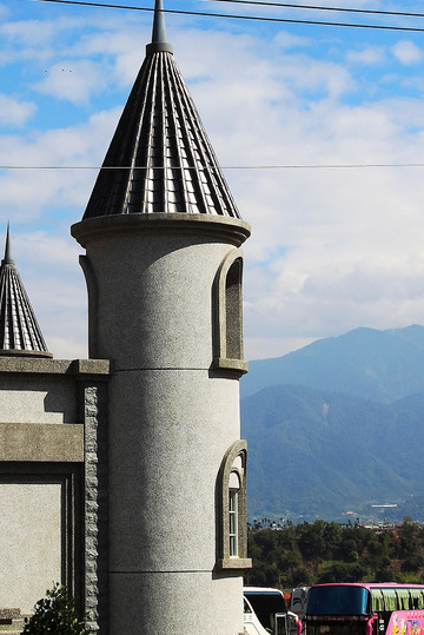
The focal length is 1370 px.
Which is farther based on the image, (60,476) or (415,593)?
(415,593)

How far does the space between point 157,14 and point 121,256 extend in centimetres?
548

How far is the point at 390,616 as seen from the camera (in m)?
51.9

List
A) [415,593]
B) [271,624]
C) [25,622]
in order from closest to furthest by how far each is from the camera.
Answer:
[25,622]
[415,593]
[271,624]

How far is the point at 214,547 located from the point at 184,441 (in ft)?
6.64

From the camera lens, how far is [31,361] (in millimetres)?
25190

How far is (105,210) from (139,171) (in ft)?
3.28

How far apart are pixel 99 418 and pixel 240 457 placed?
2.94m

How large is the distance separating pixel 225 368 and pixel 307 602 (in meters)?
29.2

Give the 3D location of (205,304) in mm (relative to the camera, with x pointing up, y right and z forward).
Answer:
(245, -123, 25718)

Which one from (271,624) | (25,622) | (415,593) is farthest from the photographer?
(271,624)

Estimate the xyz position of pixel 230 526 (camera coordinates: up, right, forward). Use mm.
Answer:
(-3946, 343, 26124)

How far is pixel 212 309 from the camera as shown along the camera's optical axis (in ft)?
84.7

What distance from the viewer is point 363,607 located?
51.1 m

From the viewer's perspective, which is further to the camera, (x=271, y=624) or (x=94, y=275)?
(x=271, y=624)

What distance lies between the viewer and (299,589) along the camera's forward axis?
2212 inches

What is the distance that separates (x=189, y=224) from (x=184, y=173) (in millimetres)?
1161

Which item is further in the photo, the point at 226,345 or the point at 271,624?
the point at 271,624

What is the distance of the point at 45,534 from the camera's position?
82.0 feet

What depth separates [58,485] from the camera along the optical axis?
25312mm

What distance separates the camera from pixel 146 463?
25.3m

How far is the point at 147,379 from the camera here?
25.4m

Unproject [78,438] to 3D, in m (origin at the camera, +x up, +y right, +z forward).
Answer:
(-2.23, -2.46, 25.27)
